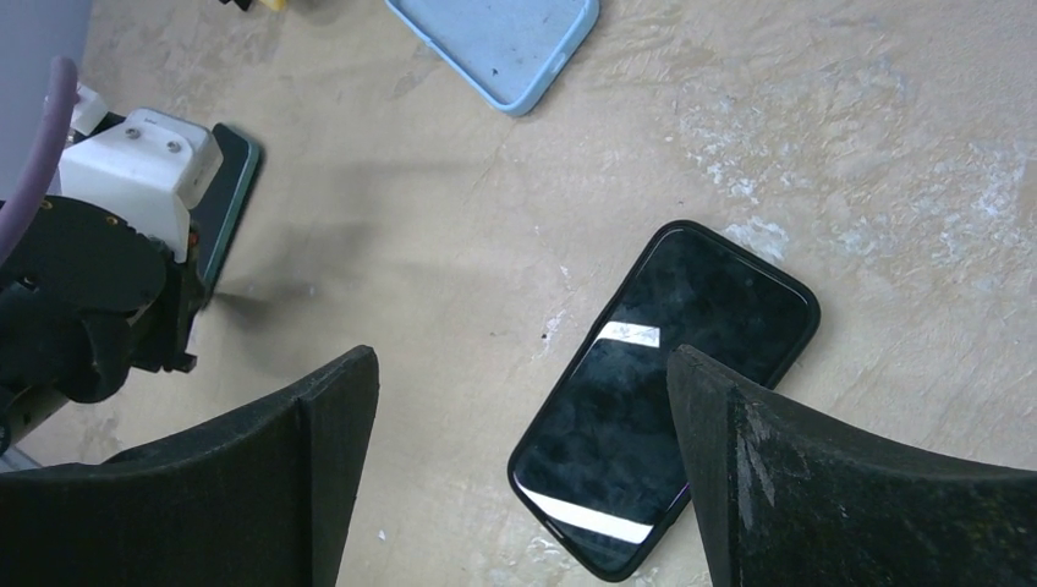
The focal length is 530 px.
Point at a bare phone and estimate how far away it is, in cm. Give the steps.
Location: (596, 465)
Edges: (551, 531), (754, 257)
Span in the image = √((754 - 551)² + (531 - 257)²) = 341 px
Physical span ≈ 14.9 cm
Depth = focal length · physical span / span in the image = 530 · 14.9 / 341 = 23.2 cm
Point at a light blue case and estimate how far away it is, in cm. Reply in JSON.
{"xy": [509, 42], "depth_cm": 29.1}
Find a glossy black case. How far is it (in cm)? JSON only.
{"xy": [681, 225], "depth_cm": 22.5}
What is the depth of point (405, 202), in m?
0.324
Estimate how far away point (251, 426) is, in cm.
8.7
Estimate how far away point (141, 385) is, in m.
0.467
